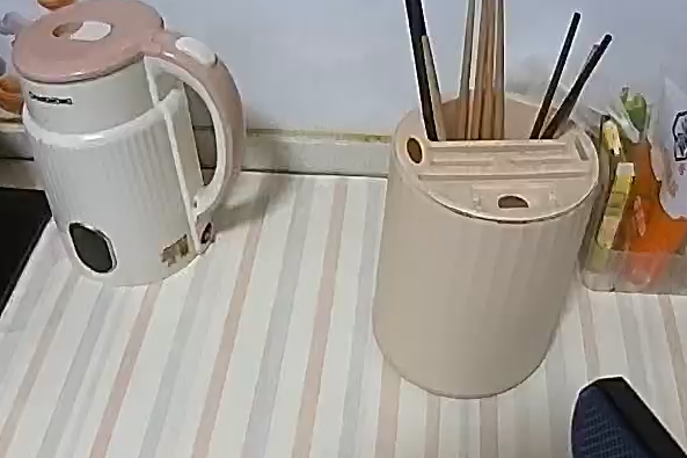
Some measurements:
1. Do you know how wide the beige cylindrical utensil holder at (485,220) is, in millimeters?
140mm
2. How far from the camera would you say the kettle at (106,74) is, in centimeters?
52.0cm
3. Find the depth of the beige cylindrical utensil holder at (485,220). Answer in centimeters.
41.6cm
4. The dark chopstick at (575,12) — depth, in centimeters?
59.2cm
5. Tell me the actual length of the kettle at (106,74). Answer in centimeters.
25.5cm
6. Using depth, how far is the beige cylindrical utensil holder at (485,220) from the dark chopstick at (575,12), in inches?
11.3in
